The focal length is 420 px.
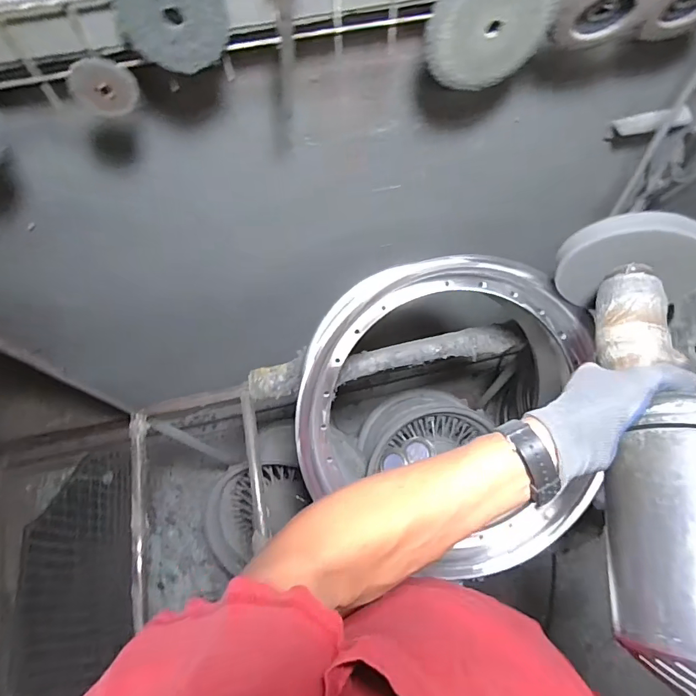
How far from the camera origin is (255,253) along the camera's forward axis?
77.9 cm

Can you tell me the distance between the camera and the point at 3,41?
1.149ft

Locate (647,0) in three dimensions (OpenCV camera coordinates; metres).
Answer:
(0.300, -0.348, 0.410)

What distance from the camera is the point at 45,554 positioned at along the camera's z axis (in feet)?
3.889

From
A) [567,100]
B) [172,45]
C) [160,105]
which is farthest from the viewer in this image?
[567,100]

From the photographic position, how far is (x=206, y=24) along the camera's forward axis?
360 millimetres

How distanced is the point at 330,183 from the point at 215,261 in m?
0.252

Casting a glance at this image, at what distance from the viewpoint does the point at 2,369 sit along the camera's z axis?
137.5cm

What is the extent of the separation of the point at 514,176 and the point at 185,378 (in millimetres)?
791

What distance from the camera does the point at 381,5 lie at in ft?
1.281

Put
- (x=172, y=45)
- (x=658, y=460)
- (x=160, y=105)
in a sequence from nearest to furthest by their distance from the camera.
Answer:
(x=658, y=460) < (x=172, y=45) < (x=160, y=105)

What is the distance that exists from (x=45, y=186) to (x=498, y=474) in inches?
24.07

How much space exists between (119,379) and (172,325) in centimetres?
19.9

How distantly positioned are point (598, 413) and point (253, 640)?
294 mm

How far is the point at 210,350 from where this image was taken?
902 mm

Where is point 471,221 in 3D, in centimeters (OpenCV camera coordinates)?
(24.9, -25.4, 83.9)

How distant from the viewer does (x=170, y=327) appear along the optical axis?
87.5cm

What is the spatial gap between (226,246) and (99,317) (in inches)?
11.79

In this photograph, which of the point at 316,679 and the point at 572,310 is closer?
the point at 316,679

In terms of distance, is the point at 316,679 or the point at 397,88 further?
the point at 397,88

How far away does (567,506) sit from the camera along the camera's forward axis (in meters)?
0.573

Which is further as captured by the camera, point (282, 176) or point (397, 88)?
point (282, 176)

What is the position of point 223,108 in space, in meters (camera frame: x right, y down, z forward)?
(-0.149, -0.286, 0.501)
